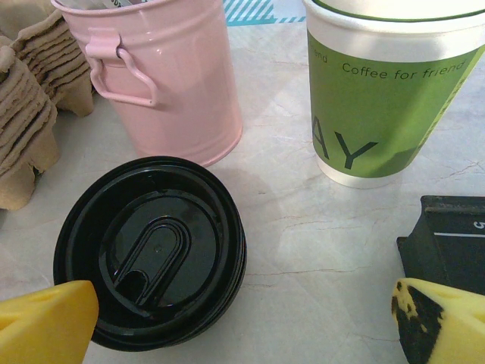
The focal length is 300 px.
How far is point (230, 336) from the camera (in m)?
0.15
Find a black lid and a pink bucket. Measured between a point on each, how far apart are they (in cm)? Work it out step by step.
Black lid: pixel (154, 234), depth ~ 15.8 cm
Pink bucket: pixel (157, 53), depth ~ 15.3 cm
Difference across the image ~ 9.4 cm
Depth difference = 15.8 - 15.3 = 0.5 cm
Total distance = sqrt(difference across the image**2 + depth difference**2) = sqrt(9.4**2 + 0.5**2) = 9.4 cm
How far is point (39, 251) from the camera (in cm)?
19.5
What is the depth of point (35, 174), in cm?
24.2
